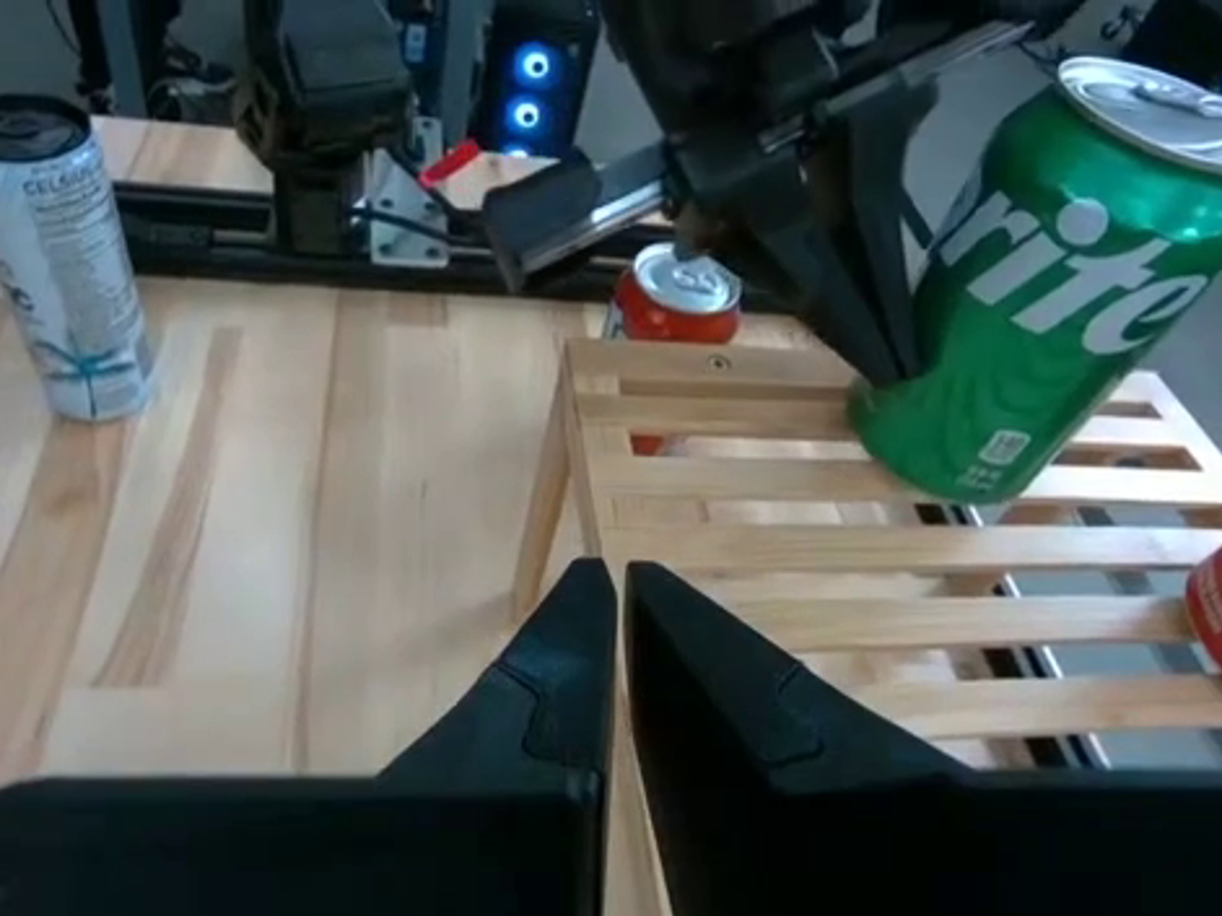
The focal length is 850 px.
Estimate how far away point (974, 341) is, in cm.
23.8
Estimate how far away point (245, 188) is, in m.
0.616
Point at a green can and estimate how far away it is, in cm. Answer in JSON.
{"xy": [1106, 216], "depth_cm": 20.4}
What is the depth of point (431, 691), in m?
0.385
